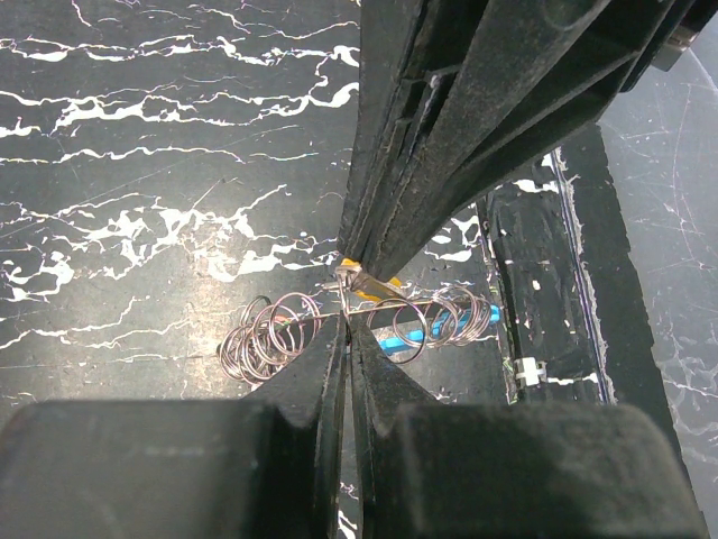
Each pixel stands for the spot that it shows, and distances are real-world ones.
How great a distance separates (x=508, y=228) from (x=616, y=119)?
17.1 cm

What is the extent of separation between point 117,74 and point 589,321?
1.410 feet

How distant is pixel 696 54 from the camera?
45.9cm

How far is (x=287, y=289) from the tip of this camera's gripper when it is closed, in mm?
180

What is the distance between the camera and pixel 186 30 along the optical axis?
371 mm

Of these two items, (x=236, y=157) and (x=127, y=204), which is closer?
(x=127, y=204)

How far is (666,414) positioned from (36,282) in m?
0.478

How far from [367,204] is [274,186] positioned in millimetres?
248

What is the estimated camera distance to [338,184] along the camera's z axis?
1.155 ft

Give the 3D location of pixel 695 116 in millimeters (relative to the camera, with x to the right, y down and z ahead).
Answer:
(345, -157, 435)

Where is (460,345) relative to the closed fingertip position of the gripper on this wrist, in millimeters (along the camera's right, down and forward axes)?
(85, 36, 183)

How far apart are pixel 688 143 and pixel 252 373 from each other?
45.9cm

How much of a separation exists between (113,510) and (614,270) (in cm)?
41.6

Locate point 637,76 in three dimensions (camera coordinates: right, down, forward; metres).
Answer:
(0.071, -0.048, 0.107)

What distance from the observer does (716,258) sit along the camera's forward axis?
392mm

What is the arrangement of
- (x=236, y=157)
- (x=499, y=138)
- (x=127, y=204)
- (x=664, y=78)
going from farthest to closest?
(x=664, y=78), (x=236, y=157), (x=127, y=204), (x=499, y=138)

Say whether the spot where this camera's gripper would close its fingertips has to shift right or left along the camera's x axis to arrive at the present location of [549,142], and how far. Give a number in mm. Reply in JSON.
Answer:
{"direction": "right", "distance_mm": 54}

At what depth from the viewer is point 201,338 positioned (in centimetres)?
30.4

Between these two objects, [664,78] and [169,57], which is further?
[664,78]

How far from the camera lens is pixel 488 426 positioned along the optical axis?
0.032m

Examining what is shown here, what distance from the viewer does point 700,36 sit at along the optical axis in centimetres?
46.8

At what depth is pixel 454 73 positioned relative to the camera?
0.088 m

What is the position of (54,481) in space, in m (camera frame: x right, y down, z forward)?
(-0.021, 0.014, 0.030)

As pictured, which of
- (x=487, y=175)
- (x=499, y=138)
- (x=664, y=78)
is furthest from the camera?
(x=664, y=78)

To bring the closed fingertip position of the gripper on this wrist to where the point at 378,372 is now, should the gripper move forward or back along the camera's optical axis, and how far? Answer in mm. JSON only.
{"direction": "back", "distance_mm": 54}

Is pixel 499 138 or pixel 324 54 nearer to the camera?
pixel 499 138

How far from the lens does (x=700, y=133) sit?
0.430 metres
